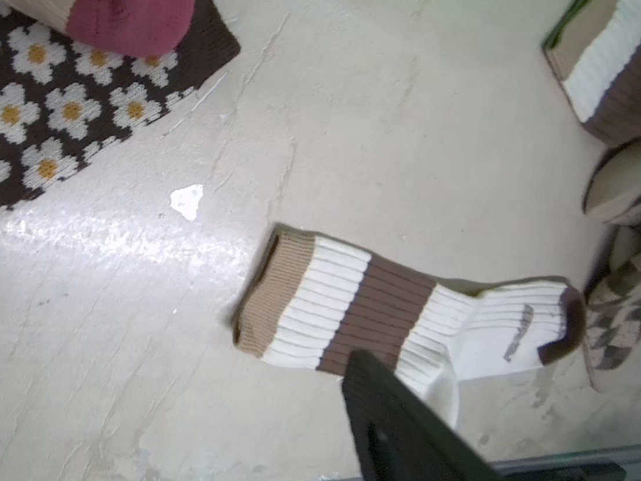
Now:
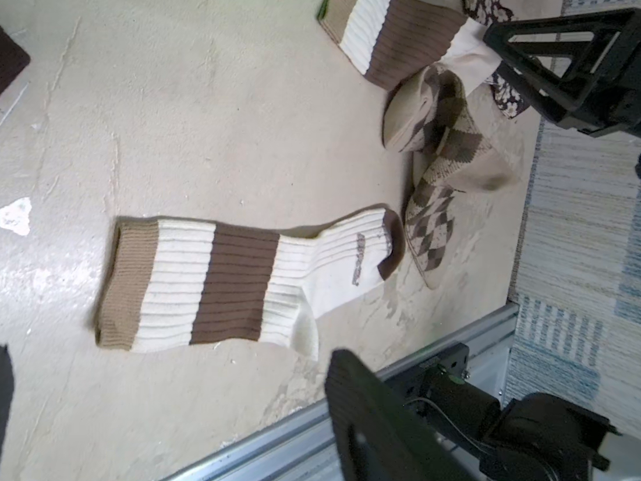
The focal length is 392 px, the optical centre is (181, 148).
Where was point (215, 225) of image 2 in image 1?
[371, 255]
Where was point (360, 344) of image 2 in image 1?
[493, 426]
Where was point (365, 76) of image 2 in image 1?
[585, 125]
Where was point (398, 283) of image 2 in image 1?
[556, 373]
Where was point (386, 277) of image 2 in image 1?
[547, 363]
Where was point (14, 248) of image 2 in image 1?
[179, 231]
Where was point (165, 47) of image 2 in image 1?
[364, 56]
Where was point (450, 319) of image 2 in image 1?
[610, 432]
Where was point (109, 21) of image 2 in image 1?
[316, 21]
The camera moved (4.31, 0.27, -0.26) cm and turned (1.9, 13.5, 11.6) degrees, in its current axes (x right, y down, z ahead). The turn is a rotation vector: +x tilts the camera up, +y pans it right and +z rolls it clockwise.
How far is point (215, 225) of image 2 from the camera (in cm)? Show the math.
Match in image 1: (371, 255)
Lens distortion: small
Without the rotation = (371, 255) rotated by (-1.9, -13.5, -11.6) degrees = (285, 231)
Parallax in x = 285 − 215 = 70 px
Pixels from centre = 285 − 181 = 104 px
Depth = (focal length × move right − pixels from centre × move ahead) / parallax = (392 × 4.31 − 104 × (-0.26)) / 70 = (1689.52 − (-27.04)) / 70 = 1716.56 / 70 = 24.5 cm
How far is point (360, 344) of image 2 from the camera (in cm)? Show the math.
Match in image 1: (493, 426)
Lens distortion: small, but non-square pixels can throw off triangulation
Depth ≈ 36.7 cm
